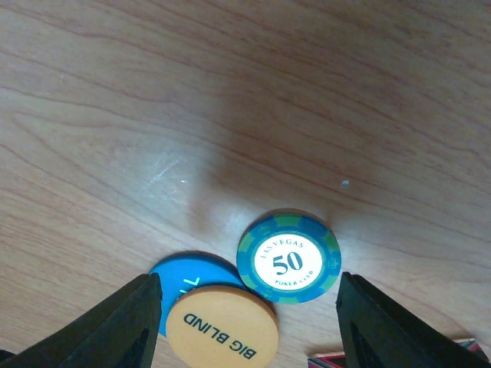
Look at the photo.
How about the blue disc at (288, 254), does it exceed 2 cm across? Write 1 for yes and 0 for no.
1

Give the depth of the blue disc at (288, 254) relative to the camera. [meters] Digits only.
0.113

